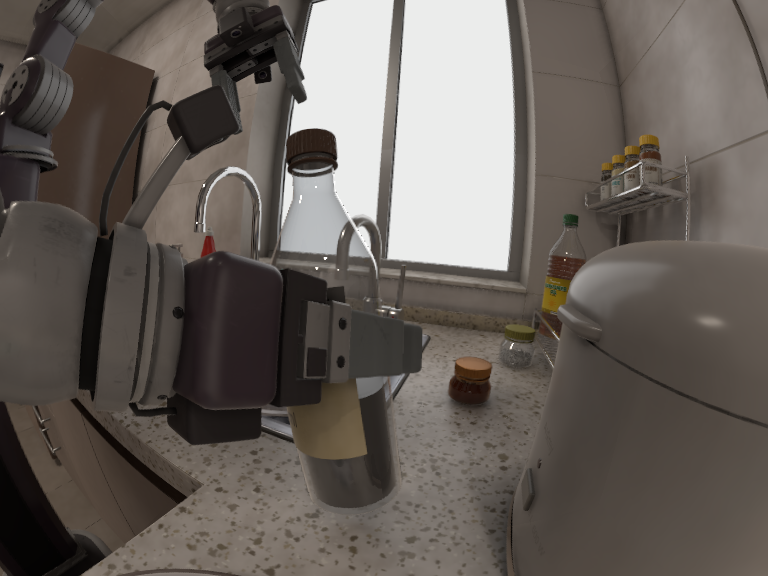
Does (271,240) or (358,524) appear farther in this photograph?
(271,240)

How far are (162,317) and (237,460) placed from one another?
233 mm

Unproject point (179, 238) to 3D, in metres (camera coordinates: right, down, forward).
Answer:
(-0.820, -0.199, 1.085)

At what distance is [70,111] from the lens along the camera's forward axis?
0.701 metres

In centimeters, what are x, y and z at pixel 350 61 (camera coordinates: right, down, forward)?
(-12.4, -84.1, 97.1)

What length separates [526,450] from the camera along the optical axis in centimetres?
28.8

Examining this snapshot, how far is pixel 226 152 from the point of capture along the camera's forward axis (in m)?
0.966

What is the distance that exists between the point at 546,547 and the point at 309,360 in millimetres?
153

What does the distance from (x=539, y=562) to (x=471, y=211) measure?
0.919 meters

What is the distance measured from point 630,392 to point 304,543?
0.217 meters

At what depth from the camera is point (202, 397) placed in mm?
77

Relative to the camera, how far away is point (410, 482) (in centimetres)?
24.5

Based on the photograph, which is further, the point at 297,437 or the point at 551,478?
the point at 297,437

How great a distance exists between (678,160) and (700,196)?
0.105m

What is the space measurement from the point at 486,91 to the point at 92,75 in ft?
5.327

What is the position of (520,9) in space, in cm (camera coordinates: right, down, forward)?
(44.6, -91.0, 68.8)

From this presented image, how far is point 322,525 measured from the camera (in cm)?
18.7

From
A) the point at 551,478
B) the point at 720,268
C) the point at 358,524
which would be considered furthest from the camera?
the point at 358,524

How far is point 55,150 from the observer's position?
0.694 meters

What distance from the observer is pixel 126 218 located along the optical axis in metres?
0.087

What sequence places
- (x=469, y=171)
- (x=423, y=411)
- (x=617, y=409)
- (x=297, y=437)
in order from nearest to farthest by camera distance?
(x=617, y=409)
(x=297, y=437)
(x=423, y=411)
(x=469, y=171)

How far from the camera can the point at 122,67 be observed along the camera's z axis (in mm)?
859

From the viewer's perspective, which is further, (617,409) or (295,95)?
(295,95)
